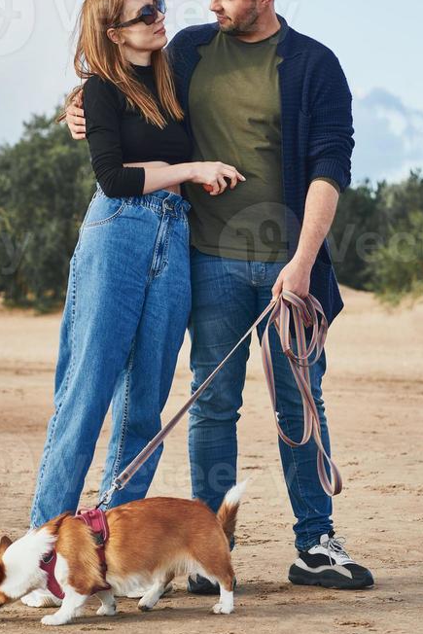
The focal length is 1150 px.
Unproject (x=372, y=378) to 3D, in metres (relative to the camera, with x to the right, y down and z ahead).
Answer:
(2.31, 0.88, 16.69)

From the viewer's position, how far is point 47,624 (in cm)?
430

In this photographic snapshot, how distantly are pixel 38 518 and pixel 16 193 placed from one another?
26.7m

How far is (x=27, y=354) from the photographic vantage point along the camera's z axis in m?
20.5

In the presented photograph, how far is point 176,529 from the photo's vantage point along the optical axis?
433cm

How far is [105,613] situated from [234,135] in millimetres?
1950

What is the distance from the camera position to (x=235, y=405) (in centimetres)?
493

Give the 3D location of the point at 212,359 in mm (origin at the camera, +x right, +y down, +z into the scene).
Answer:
(4, 175, 4795)

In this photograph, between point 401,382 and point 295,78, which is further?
point 401,382

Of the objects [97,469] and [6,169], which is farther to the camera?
[6,169]

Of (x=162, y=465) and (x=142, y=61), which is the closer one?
(x=142, y=61)

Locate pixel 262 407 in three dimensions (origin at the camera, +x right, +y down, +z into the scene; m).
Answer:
(0.58, 1.03, 13.27)

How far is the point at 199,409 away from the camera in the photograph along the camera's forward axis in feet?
16.1

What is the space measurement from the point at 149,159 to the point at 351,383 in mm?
11889

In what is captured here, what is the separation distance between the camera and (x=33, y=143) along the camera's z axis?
3102cm

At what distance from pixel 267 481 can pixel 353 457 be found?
1385 millimetres

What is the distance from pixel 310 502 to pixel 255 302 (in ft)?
2.91

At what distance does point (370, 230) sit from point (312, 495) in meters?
28.1

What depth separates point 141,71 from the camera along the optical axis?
4.51 metres

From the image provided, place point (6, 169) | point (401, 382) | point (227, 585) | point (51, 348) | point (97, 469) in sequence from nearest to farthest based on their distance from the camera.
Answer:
point (227, 585)
point (97, 469)
point (401, 382)
point (51, 348)
point (6, 169)

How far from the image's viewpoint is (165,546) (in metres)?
4.31

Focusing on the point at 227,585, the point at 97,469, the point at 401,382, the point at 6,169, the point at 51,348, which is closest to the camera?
the point at 227,585

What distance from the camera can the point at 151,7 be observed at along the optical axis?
4351mm
